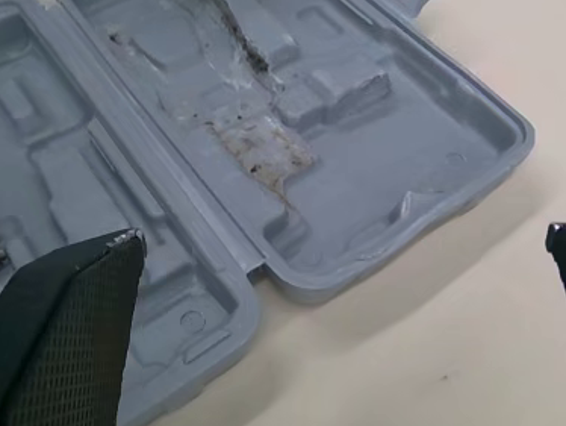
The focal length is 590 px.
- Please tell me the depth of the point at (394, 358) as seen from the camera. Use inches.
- 7.7 in
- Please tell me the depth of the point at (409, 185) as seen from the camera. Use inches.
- 9.0 in
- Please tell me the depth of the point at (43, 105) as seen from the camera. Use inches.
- 9.6 in
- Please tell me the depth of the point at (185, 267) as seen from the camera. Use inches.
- 7.9 in
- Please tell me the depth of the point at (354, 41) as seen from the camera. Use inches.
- 10.5 in
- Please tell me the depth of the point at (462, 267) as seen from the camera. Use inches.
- 8.5 in
